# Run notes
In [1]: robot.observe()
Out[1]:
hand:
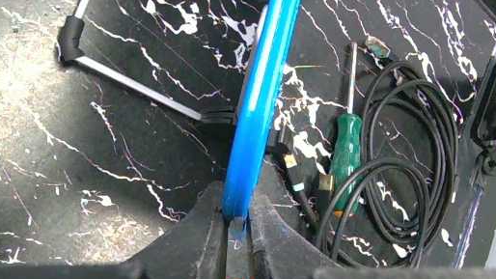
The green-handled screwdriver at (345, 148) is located 220 mm from the end effector's fingertips.
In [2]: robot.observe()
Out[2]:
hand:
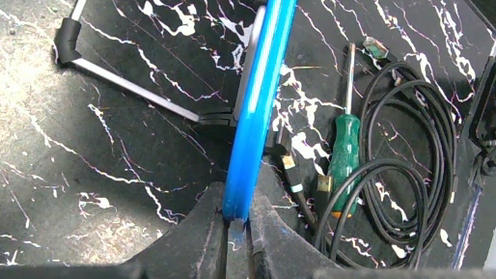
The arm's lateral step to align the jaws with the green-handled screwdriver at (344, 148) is 88 mm right.
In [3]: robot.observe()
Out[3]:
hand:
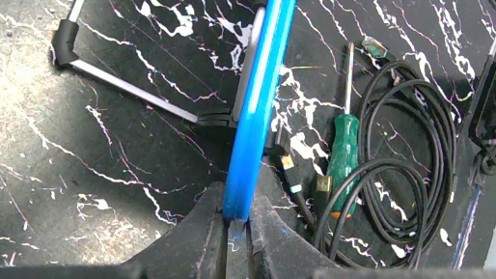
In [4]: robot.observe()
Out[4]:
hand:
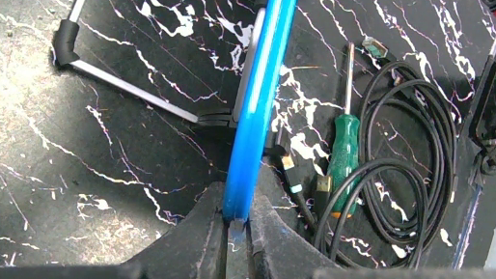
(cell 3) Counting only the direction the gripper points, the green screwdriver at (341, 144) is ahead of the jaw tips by 142 mm.
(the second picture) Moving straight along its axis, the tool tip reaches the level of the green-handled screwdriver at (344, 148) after 139 mm.
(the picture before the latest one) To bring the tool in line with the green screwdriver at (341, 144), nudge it right.
